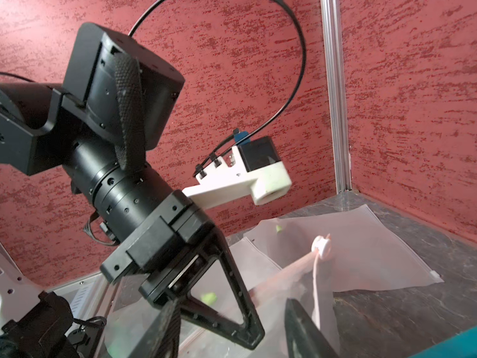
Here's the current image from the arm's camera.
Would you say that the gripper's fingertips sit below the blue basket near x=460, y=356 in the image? no
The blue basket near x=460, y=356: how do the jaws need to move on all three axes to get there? 19.3 centimetres to the right, 11.2 centimetres down and 4.5 centimetres forward
